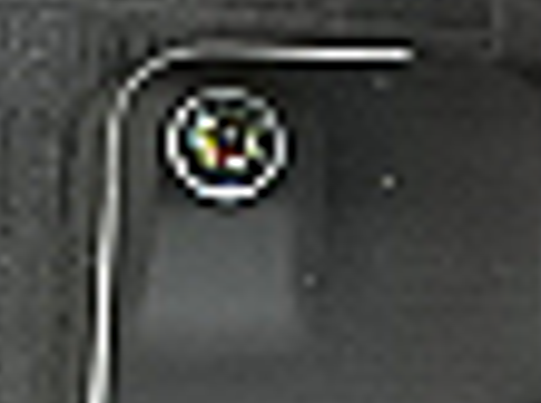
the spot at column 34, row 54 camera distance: 706 millimeters
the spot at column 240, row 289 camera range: 425 millimeters
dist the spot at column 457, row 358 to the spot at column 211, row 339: 121 millimeters
